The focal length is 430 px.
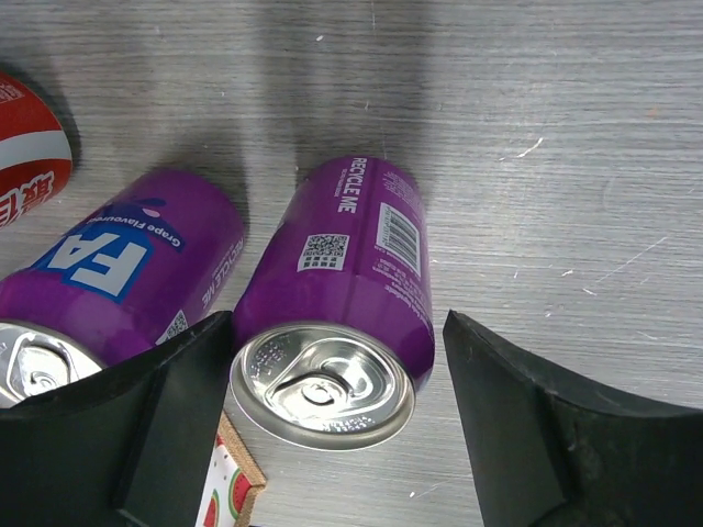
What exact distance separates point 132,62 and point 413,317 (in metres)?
0.17

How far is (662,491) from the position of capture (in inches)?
2.03

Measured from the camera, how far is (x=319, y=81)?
0.603 ft

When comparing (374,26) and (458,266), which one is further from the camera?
(458,266)

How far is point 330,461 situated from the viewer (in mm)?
347

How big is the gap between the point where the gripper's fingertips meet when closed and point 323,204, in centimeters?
4.1

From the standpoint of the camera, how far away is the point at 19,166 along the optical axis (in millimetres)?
179

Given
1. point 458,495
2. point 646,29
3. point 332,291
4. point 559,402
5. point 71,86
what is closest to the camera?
point 559,402

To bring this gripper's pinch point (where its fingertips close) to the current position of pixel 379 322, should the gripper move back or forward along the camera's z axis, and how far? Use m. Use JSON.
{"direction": "back", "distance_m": 0.036}

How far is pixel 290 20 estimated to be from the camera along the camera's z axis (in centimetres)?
17.2

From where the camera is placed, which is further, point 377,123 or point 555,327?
point 555,327

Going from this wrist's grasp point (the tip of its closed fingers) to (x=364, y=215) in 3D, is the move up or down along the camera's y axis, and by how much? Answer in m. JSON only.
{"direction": "up", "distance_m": 0.035}

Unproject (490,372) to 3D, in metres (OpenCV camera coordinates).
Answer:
(0.035, 0.025, 0.103)

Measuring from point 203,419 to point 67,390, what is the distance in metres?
0.04

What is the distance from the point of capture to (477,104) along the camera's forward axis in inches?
7.15

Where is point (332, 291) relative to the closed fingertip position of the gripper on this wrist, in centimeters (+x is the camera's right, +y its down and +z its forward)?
(-0.1, -1.2, -3.4)

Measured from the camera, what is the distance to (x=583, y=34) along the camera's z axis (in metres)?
0.16

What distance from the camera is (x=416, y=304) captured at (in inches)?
4.91

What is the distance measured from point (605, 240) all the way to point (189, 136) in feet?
0.68

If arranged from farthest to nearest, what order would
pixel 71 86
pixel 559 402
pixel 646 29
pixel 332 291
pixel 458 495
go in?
pixel 458 495 > pixel 71 86 > pixel 646 29 > pixel 332 291 > pixel 559 402

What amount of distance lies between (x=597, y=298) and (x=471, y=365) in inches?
5.92

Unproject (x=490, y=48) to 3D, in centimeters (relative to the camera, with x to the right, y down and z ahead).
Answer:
(5.7, -8.7, 16.9)

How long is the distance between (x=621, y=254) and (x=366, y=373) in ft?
0.54

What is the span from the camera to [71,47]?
0.19 m

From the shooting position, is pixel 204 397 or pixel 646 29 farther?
pixel 646 29

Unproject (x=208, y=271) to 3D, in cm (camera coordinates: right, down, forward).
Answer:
(-5.8, 0.1, 18.3)

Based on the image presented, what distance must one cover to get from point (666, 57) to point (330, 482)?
35.9 centimetres
